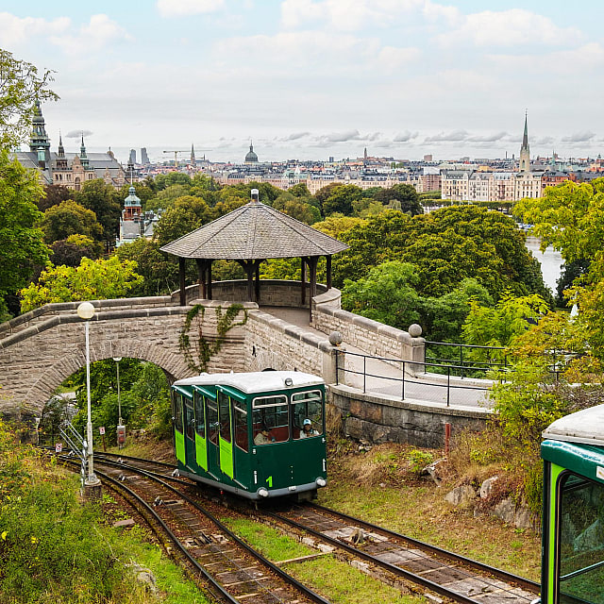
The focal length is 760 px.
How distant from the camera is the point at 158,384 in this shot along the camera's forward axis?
119 feet

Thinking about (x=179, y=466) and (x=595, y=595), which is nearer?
(x=595, y=595)

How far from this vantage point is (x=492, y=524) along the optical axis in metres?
12.6

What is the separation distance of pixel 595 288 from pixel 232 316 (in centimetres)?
1205

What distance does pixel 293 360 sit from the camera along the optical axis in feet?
64.7

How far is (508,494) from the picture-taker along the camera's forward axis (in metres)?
12.8

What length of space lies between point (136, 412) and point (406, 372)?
64.8 feet

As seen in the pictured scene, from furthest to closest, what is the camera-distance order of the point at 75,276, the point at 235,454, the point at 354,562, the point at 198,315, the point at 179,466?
the point at 75,276 → the point at 198,315 → the point at 179,466 → the point at 235,454 → the point at 354,562

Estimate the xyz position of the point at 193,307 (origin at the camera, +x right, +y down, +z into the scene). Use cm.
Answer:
(-326, 16, 2306)

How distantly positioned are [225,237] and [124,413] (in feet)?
51.7

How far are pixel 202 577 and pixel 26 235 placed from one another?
13.7m

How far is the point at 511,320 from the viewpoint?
25.9 m

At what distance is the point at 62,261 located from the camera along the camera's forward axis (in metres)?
64.6

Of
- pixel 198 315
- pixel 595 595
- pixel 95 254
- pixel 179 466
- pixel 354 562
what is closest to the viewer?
pixel 595 595

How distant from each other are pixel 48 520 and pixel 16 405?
37.8 feet

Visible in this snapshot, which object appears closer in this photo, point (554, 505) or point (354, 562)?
point (554, 505)

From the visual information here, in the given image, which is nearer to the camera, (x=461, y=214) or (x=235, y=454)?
(x=235, y=454)

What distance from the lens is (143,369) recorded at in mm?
38562

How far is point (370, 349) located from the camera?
2002 centimetres

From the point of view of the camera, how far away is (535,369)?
39.4 feet

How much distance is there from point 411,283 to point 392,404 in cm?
2522

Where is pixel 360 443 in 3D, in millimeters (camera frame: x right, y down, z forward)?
(1295, 3149, 17062)

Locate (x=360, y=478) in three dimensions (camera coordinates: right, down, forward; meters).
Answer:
(1.18, 3.59, 15.50)
